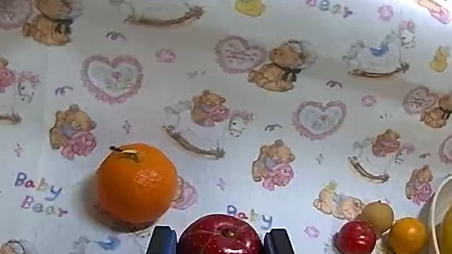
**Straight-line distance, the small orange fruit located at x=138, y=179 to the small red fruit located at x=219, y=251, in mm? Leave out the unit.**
98

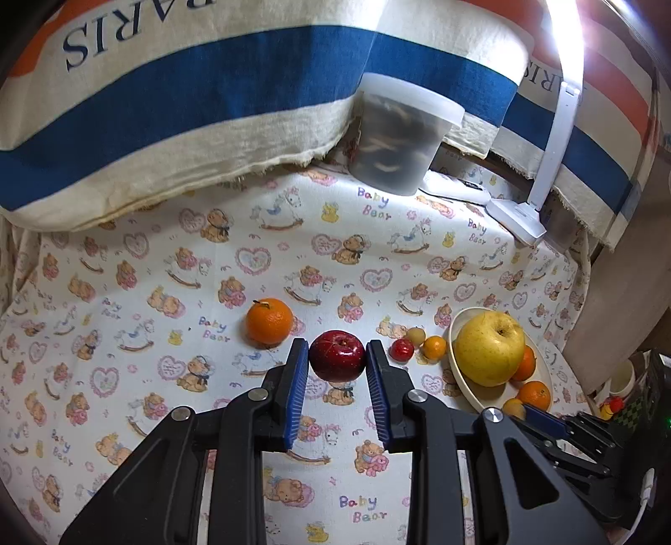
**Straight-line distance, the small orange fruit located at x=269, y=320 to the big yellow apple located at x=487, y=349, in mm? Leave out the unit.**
216

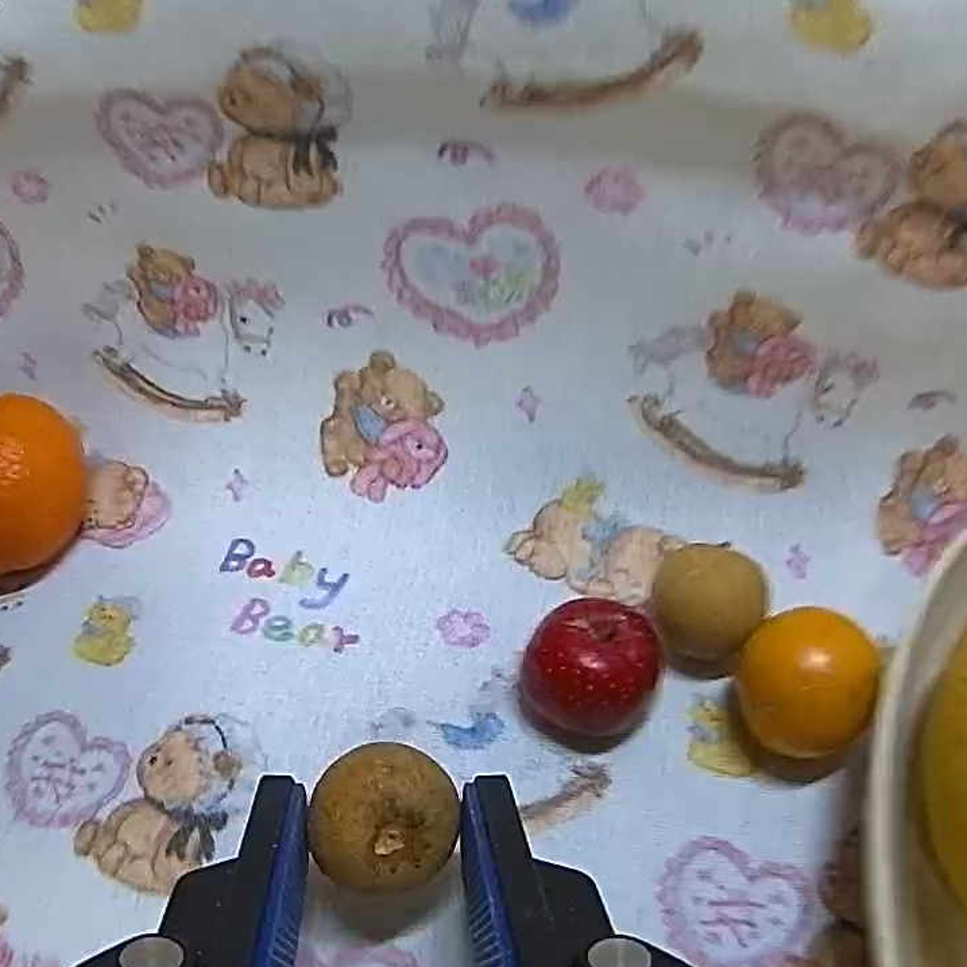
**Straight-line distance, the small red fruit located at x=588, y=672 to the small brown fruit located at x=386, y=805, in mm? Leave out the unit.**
48

